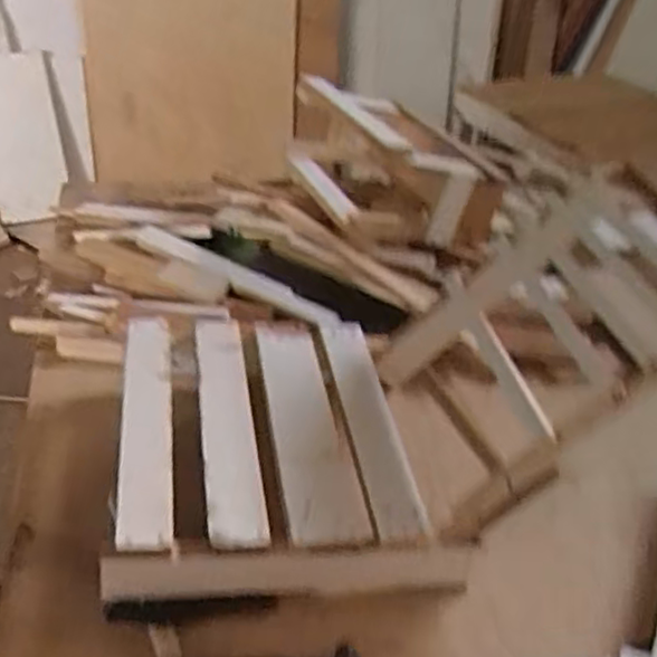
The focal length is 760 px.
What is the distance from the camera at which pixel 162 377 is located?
0.775m

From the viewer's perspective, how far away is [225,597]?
26.15 inches

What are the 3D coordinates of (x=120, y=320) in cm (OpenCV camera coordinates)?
(-27.2, -1.1, 98.9)

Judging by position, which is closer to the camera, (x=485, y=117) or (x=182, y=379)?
(x=182, y=379)

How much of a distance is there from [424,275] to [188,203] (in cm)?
42.5

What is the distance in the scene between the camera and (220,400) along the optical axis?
0.791 metres

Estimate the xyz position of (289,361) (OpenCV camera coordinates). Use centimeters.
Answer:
(-4.3, 3.7, 84.9)

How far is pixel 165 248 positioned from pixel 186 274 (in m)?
0.061

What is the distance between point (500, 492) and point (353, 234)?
1.851ft

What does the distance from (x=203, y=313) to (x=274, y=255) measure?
0.202 metres

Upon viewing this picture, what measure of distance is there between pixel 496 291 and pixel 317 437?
0.276 metres

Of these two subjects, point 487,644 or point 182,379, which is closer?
point 487,644

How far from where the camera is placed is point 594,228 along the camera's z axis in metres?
0.800

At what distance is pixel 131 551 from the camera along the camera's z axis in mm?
623

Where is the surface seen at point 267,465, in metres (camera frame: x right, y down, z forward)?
(-0.059, 0.133, 0.742)

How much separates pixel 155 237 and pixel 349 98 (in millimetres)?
423

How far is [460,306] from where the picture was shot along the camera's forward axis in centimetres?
90.2

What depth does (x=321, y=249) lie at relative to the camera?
113.8 cm

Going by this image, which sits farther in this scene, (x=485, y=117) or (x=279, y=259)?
(x=485, y=117)

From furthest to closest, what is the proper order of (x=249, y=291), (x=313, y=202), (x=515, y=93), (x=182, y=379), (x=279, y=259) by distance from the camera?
(x=515, y=93) > (x=313, y=202) > (x=279, y=259) > (x=249, y=291) > (x=182, y=379)

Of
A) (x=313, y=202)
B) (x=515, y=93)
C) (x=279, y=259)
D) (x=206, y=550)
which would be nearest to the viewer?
(x=206, y=550)

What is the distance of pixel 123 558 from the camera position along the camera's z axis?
2.050ft

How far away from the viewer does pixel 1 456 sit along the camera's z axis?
179.8cm
